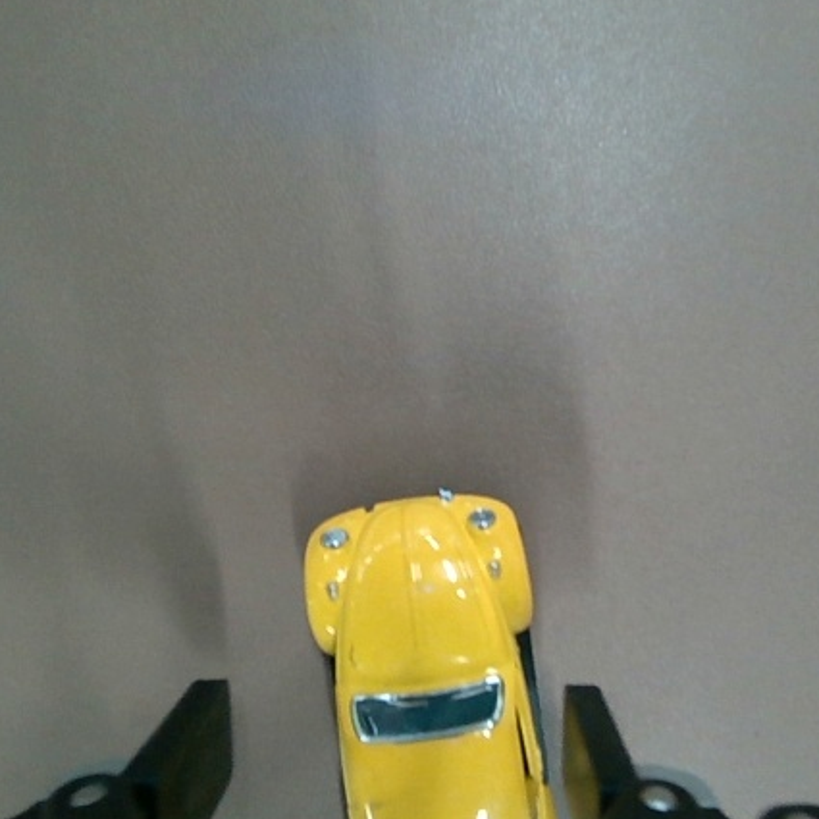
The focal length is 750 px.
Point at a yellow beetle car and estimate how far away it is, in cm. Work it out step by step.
Pixel: (419, 592)
Endpoints: (338, 715), (535, 690)
Apparent size = √((535 − 338)² + (715 − 690)²) = 199 px
Physical size ≈ 4.0 cm
Depth = focal length × physical size / apparent size = 750 × 4.0 / 199 = 15.1 cm
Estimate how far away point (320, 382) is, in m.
0.167
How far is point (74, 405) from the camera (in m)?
0.166
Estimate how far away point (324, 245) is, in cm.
16.4
